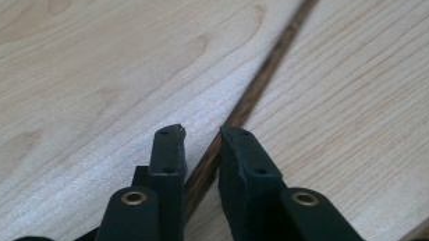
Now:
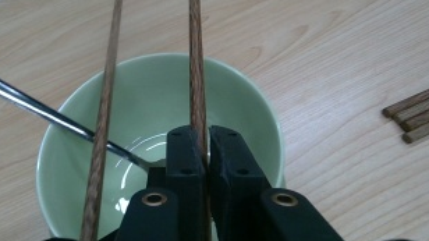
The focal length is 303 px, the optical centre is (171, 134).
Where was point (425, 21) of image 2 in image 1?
[281, 119]
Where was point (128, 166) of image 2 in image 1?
out of view
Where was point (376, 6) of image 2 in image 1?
[194, 74]
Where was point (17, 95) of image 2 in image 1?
out of view
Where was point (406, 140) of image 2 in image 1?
out of view
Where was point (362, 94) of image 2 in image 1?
out of view
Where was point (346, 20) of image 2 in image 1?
[126, 113]
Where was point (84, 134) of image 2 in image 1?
out of view
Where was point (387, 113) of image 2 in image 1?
out of view
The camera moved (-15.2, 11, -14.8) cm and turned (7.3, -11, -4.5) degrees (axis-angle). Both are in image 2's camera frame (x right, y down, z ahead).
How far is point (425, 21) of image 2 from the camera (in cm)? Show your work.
Same point in image 1: (281, 119)
Lens distortion: small
Without the rotation = (281, 119) rotated by (-7.3, 11, 4.5) degrees = (353, 170)
Parallax in y = 170 - 21 = 149 px
Pixels from centre = 170 - 134 = 36 px
Depth = (focal length · move down - pixels from centre · move ahead) / parallax = (303 · 11 - 36 · (-14.8)) / 149 = (3333 - (-532.8)) / 149 = 3865.8 / 149 = 25.9 cm
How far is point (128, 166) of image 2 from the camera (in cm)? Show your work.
Same point in image 1: out of view, so can't triangulate
Depth by eye ≈ 20.1 cm
